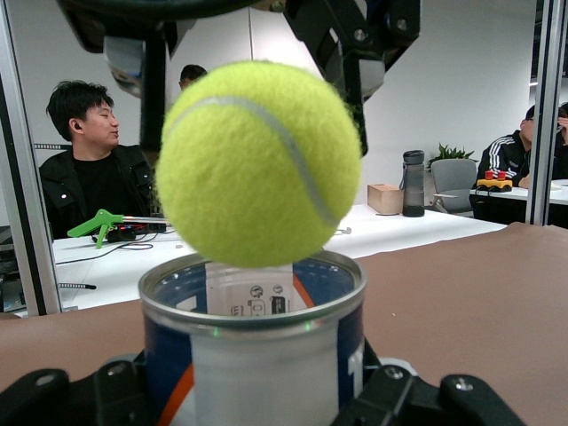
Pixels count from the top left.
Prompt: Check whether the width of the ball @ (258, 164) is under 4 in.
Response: yes

